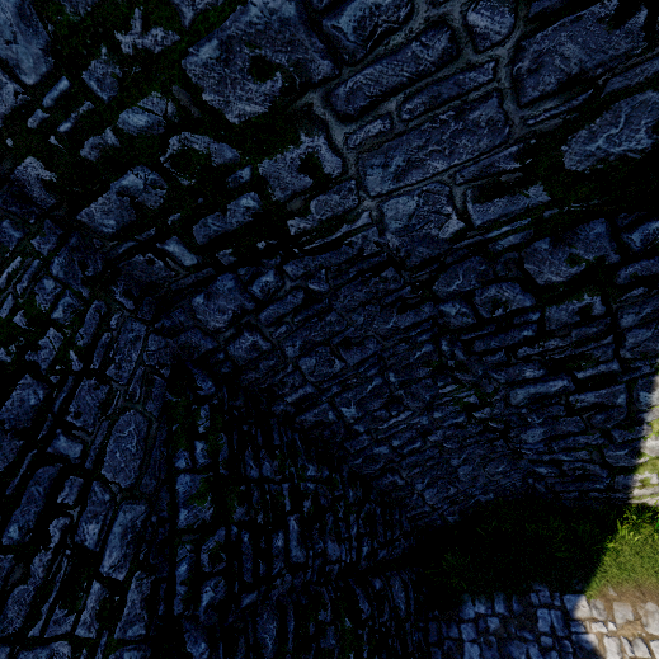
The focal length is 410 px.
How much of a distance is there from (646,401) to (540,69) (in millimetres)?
4659

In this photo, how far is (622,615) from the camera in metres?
6.66

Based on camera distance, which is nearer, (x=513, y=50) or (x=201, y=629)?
(x=513, y=50)

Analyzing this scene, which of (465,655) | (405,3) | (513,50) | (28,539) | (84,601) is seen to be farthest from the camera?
(465,655)

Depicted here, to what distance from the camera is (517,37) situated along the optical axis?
3.18 m

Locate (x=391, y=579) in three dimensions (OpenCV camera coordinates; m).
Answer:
(1.11, 4.55, 7.34)

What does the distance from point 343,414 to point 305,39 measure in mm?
4898

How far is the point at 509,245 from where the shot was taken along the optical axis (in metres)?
4.68

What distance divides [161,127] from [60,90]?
900 mm

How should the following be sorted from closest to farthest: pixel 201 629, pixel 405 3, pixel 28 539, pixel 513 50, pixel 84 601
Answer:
pixel 405 3, pixel 513 50, pixel 28 539, pixel 84 601, pixel 201 629

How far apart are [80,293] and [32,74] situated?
7.26 feet

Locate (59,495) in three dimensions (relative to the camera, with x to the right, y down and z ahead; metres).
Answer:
(-2.73, 1.68, 3.85)

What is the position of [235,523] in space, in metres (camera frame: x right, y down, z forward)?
(-1.23, 2.52, 5.11)

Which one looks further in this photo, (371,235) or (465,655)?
(465,655)

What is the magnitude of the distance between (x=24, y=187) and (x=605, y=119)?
5.72 m

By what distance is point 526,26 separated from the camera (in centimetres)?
312

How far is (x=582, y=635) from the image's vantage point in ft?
22.1

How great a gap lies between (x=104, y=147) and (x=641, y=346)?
21.1 feet

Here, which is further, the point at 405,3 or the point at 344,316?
the point at 344,316

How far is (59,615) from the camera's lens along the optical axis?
3565 mm

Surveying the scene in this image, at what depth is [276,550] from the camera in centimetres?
545

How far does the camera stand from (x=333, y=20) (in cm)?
311

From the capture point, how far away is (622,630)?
6.56 meters
